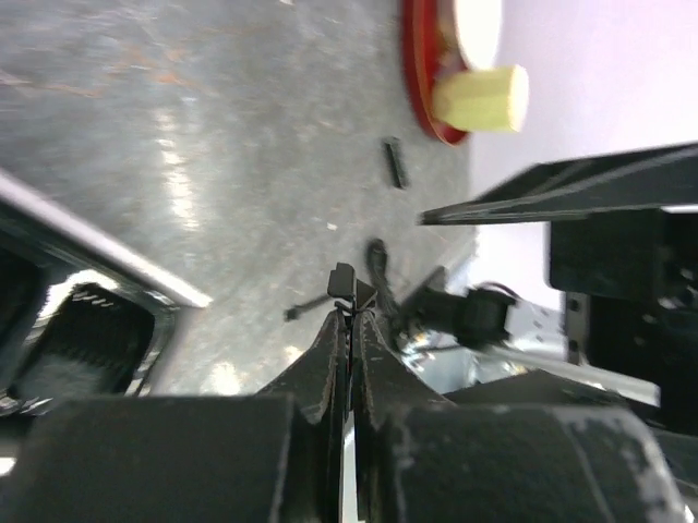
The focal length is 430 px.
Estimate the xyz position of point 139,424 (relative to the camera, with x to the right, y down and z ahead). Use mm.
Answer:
(-17, 13, 33)

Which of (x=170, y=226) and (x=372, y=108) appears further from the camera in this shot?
(x=372, y=108)

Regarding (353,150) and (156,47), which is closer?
(156,47)

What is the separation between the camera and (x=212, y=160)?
0.304 metres

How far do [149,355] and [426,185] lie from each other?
502 millimetres

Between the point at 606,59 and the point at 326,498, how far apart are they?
814mm

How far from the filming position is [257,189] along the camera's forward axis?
347 millimetres

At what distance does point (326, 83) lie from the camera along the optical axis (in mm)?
402

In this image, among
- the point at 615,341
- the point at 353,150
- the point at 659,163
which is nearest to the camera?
the point at 659,163

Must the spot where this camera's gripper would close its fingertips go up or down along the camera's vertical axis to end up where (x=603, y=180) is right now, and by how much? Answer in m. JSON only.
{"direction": "up", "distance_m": 0.048}

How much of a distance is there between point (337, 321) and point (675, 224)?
0.144 m

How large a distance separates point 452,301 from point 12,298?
0.536 metres

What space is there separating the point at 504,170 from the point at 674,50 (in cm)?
30.0

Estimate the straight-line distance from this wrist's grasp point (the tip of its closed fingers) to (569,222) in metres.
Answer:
0.115

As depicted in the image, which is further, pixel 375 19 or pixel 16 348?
pixel 375 19

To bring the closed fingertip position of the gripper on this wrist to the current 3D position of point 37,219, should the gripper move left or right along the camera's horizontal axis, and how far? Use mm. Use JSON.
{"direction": "left", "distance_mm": 122}

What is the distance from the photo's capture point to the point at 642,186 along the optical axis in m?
0.145

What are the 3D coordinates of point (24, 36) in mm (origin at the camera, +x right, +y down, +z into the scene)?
(-156, -107, 201)

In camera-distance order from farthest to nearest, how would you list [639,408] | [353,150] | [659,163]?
[353,150], [639,408], [659,163]

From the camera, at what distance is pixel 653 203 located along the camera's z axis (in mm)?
145

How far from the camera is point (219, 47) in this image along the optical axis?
295 mm

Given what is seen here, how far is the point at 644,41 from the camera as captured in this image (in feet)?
2.111

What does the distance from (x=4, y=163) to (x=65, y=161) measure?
0.027m

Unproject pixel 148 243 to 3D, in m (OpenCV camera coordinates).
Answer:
(-0.131, -0.013, 0.271)

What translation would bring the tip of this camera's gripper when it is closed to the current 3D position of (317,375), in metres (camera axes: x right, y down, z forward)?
(-0.006, 0.004, -0.063)

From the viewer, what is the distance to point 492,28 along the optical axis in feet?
2.216

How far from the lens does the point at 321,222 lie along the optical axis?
42.7 cm
